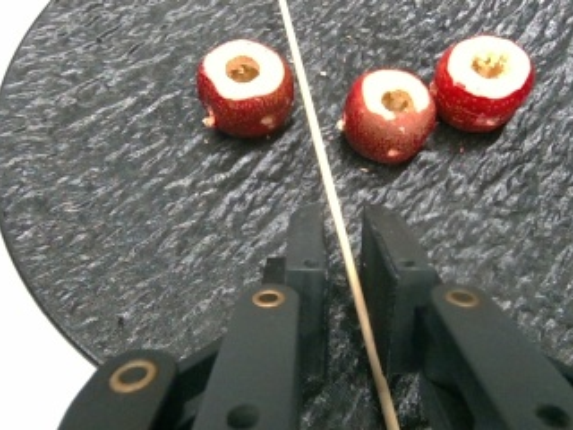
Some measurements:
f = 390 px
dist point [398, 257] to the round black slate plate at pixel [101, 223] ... 84 millimeters
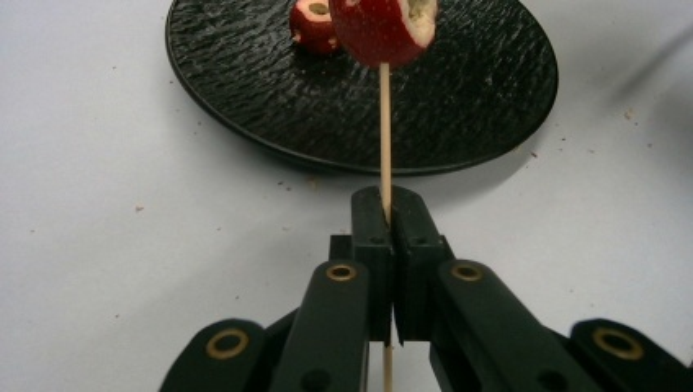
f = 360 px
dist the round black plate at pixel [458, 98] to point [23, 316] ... 200 millimeters
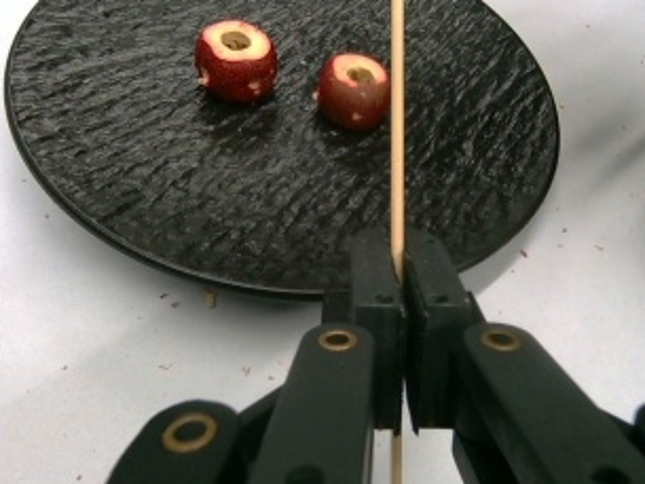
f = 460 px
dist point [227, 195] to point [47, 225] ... 60 millimeters
